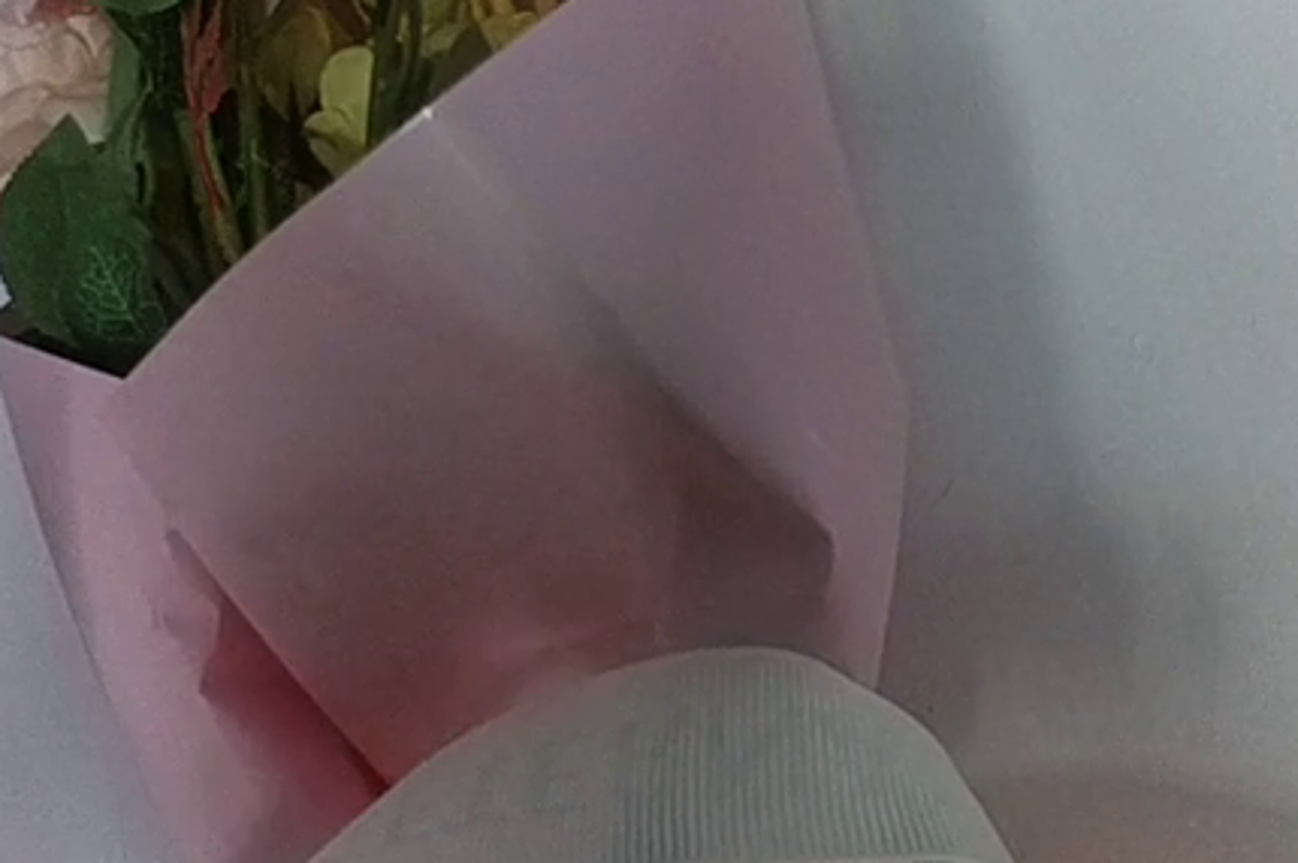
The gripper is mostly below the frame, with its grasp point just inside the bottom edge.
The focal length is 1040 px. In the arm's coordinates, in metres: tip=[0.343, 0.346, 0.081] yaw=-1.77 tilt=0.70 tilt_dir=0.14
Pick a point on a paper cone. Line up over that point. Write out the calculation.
Paper cone: pixel (559, 420)
Going straight down, the gripper lands at: (801, 854)
Offset right in the image ≈ -0.019 m
Offset up in the image ≈ 0.043 m
Image right, in the arm's axes = (cos(yaw), sin(yaw)) = (cos(-1.77), sin(-1.77)) = (-0.198, -0.980)
Image up, in the arm's axes = (-sin(yaw), cos(yaw)) = (0.980, -0.198)
Move = offset right × image right + offset up × image up = -0.019 × (-0.198, -0.980) + 0.043 × (0.980, -0.198) = (0.046, 0.010) m
New position = tip + move = (0.343, 0.346) + (0.046, 0.010) = (0.389, 0.356) m
Length of the move = √(0.046² + 0.010²) = 0.047 m
Lined up before the move (within 0.02 m)? 0.047 ≥ 0.02, so no
